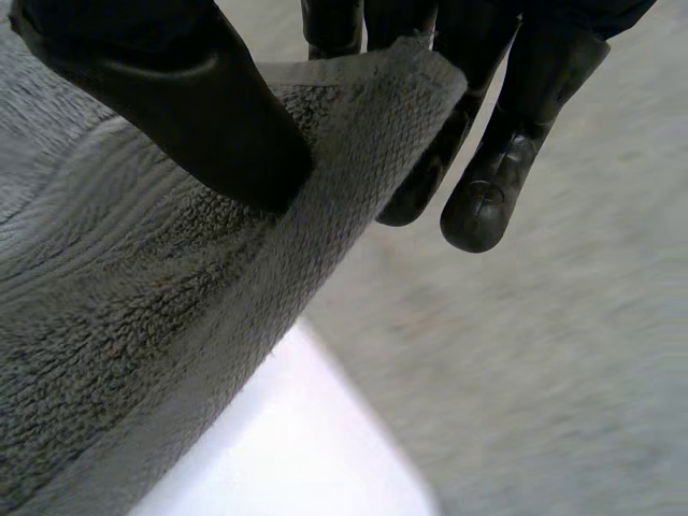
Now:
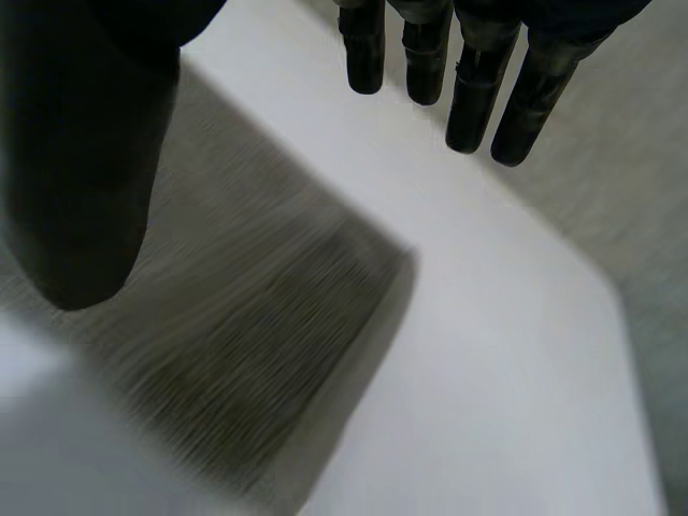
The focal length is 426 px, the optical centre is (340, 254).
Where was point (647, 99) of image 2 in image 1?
[473, 341]
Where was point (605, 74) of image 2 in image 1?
[441, 310]
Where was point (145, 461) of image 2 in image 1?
out of view
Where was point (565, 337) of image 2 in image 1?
out of view
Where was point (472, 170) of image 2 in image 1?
[308, 374]
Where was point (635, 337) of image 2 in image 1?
out of view
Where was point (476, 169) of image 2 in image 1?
[314, 371]
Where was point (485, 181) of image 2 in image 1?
[319, 387]
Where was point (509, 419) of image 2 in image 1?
out of view
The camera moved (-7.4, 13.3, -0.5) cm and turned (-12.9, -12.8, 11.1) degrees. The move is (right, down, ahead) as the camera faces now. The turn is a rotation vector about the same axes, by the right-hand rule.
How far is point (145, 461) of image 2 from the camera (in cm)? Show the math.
In image 1: out of view, so can't triangulate
Depth ≈ 16.0 cm
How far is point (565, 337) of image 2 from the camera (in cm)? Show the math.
In image 1: out of view, so can't triangulate
Depth ≈ 40.3 cm
